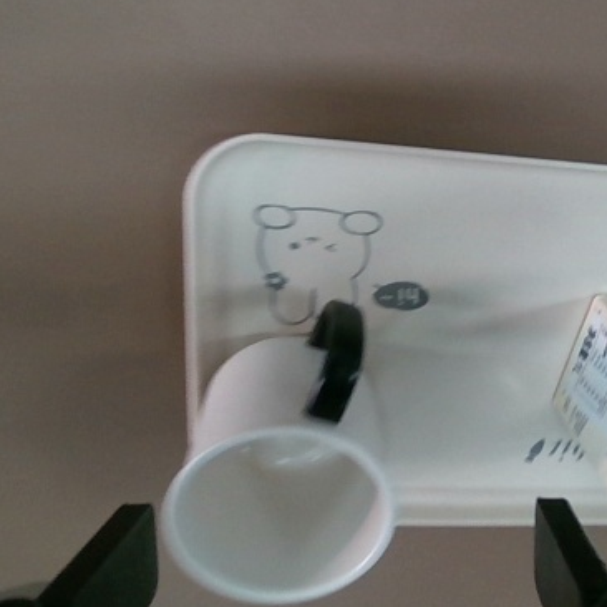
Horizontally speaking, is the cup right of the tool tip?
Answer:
no
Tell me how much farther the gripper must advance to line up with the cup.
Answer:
16.6 centimetres
